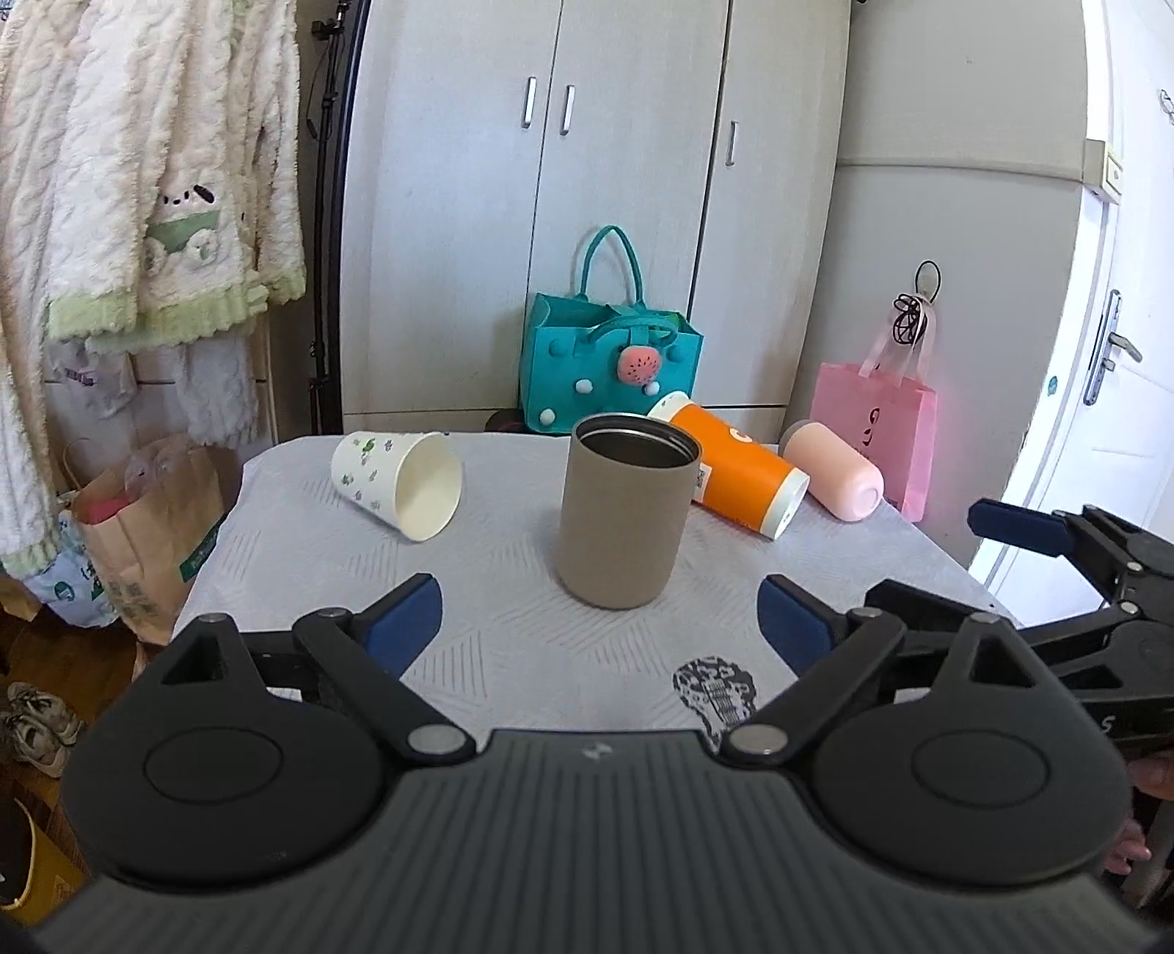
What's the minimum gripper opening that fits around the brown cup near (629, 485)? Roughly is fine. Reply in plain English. Side to side, the width of the brown cup near (629, 485) is about 69 mm.
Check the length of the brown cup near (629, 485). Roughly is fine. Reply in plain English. The real-world length of the brown cup near (629, 485) comes to approximately 116 mm.
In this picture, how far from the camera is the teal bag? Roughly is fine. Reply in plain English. The teal bag sits 860 mm from the camera.
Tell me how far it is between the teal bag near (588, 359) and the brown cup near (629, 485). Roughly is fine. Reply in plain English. Taking depth into account, the teal bag near (588, 359) and the brown cup near (629, 485) are 602 mm apart.
